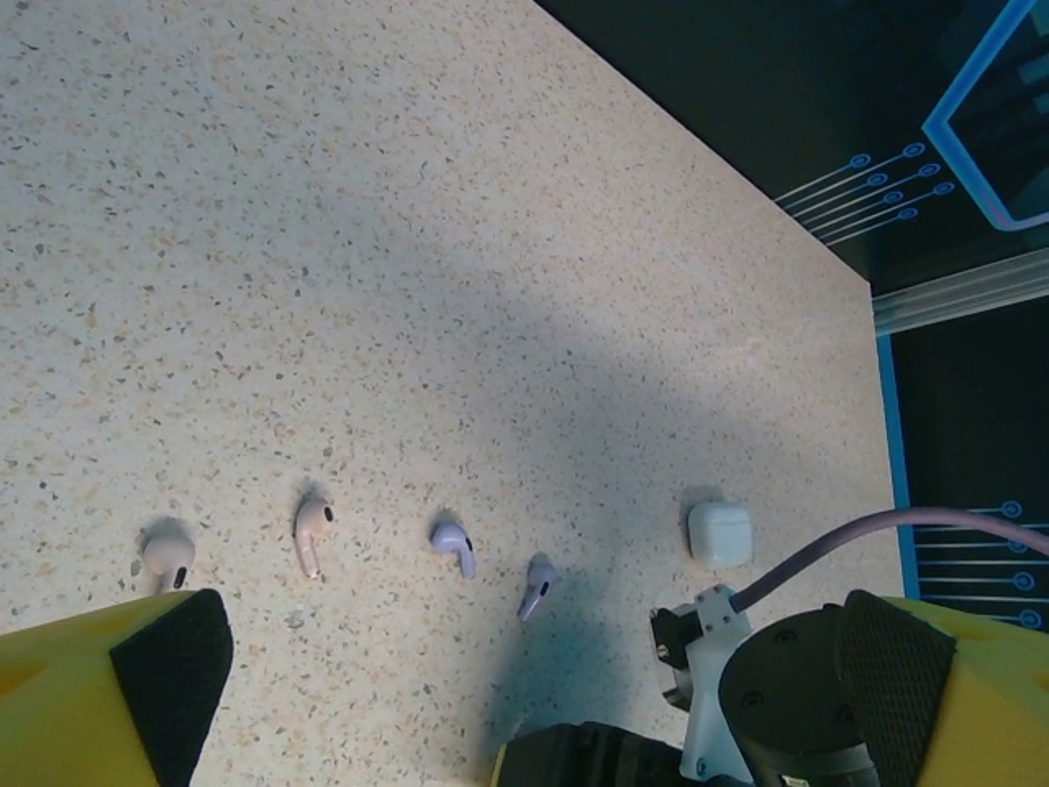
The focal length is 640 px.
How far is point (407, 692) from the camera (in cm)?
28.5
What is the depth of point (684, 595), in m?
0.426
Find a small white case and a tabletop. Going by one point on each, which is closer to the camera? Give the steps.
Small white case: pixel (720, 532), depth ≈ 43.2 cm
Tabletop: pixel (412, 246), depth ≈ 33.8 cm
Comparison: 33.8 < 43.2
Closer to the camera: tabletop
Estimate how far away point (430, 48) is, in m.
0.375
